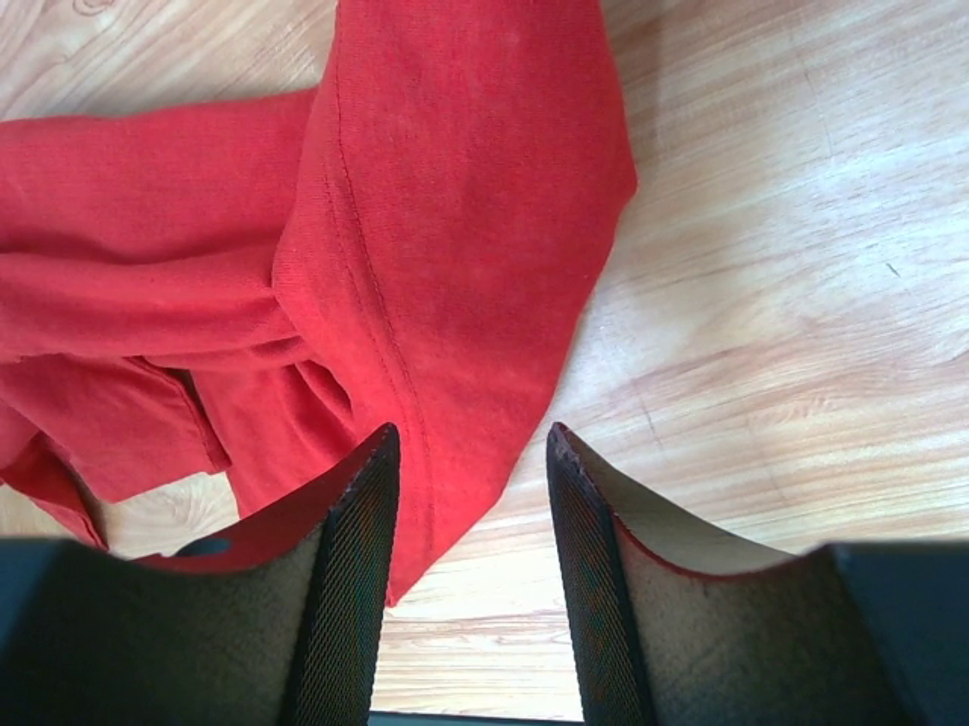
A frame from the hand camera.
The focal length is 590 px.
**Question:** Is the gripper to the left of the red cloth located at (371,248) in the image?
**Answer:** no

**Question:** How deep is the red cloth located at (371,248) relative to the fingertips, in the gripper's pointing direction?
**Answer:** 1.8 inches

